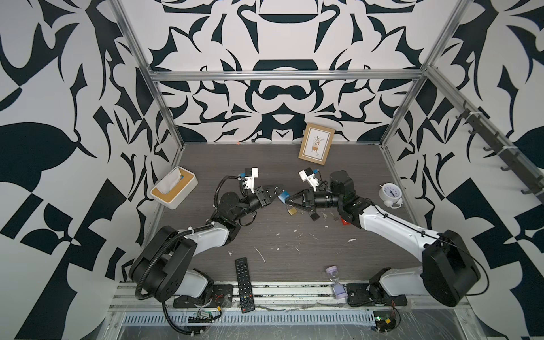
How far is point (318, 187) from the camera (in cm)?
74.6
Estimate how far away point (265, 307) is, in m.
0.737
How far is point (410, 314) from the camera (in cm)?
72.5
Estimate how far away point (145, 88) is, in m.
0.976
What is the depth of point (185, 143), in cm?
126.7
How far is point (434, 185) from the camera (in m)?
0.905
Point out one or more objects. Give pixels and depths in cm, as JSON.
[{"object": "white alarm clock", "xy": [391, 194], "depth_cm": 100.1}, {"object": "white cable duct", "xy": [144, 318], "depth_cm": 71.3}, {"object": "black remote control", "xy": [246, 293], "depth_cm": 74.8}, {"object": "purple hourglass", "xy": [339, 287], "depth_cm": 75.6}, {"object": "wooden picture frame", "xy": [316, 142], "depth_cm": 111.7}]
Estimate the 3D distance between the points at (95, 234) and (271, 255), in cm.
59.8
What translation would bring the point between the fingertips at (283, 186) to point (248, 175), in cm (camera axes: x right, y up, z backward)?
-12.0, 4.1, 1.4
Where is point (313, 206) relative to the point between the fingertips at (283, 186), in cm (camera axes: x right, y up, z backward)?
9.3, -5.7, 7.6
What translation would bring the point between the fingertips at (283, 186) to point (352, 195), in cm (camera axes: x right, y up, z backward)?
20.9, -1.7, 10.0
